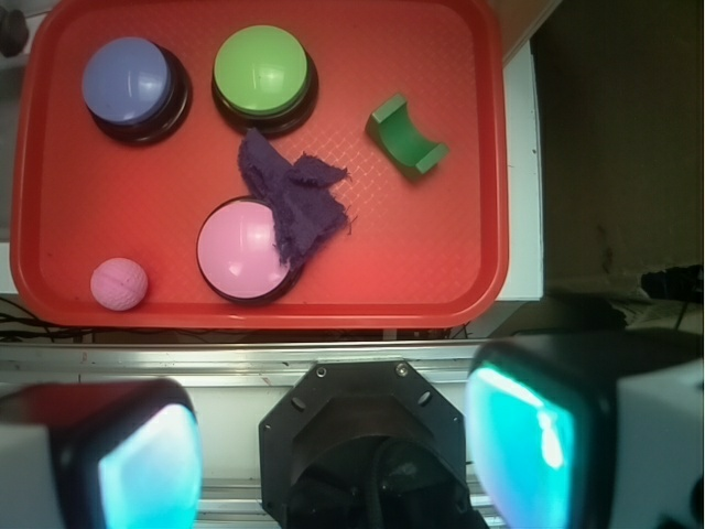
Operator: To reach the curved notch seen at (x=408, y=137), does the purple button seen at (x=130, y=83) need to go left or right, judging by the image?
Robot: right
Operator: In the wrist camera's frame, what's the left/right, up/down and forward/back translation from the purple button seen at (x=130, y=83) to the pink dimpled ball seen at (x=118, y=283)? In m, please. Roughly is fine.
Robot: left 0.01 / down 0.15 / forward 0.01
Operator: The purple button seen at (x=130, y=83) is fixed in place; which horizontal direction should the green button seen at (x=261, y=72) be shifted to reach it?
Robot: left
